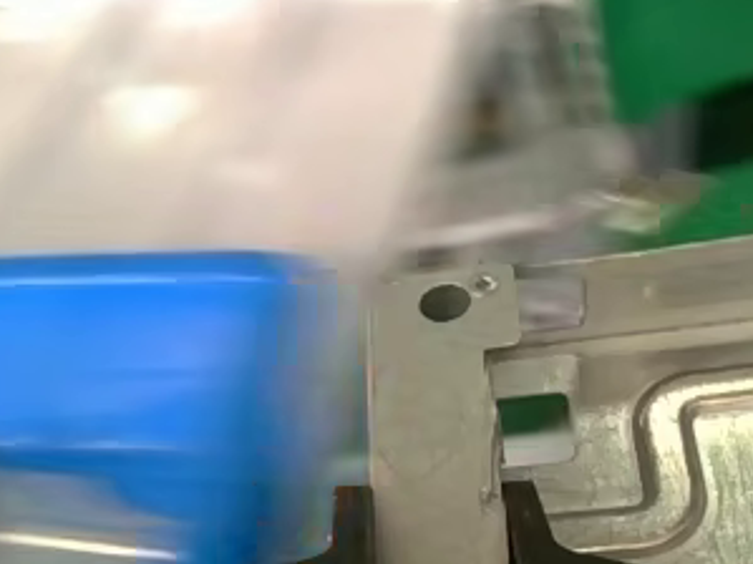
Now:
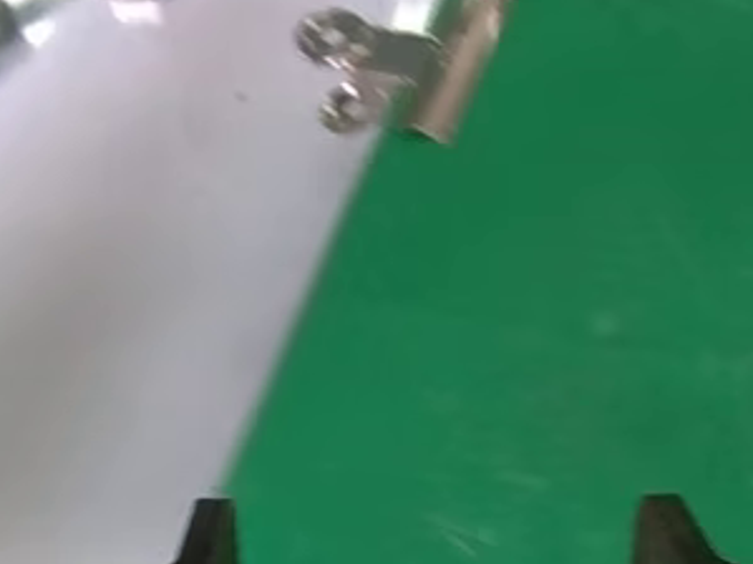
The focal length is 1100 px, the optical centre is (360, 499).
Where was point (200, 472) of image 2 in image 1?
out of view
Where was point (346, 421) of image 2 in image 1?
out of view
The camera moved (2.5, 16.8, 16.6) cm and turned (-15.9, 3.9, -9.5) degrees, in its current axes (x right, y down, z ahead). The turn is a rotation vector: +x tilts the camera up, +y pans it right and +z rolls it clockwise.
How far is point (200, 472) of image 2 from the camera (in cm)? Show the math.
Match in image 1: out of view, so can't triangulate
Depth by eye ≈ 43.6 cm
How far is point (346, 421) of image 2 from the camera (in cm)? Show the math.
Match in image 1: out of view, so can't triangulate
Depth by eye ≈ 29.8 cm
